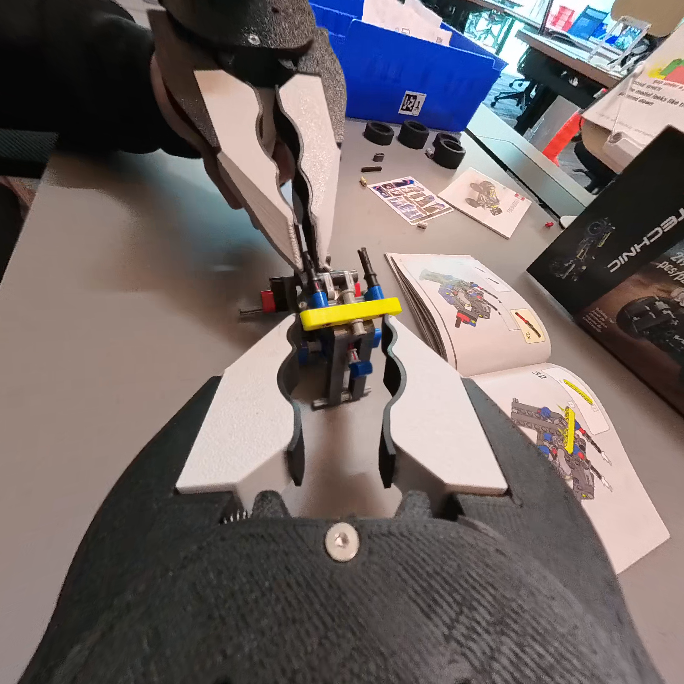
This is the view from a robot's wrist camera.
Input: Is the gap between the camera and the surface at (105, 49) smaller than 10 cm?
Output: No.
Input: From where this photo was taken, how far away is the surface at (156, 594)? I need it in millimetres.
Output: Close to 44 mm.
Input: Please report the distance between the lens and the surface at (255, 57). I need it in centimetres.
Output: 14.6 cm or so.
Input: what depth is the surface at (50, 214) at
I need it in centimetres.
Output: Somewhere near 20.7 cm.
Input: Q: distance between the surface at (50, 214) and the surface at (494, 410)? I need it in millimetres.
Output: Approximately 304 mm.
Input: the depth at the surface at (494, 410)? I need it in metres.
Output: The camera is 0.081 m from the surface at (494, 410).
